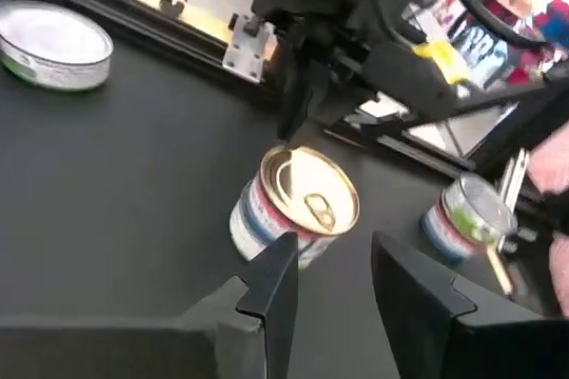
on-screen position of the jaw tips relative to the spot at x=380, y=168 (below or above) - Below.
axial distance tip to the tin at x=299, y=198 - 14.2 centimeters.
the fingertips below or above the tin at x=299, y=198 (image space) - Below.
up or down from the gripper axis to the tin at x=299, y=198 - Down.
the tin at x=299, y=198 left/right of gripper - Left.
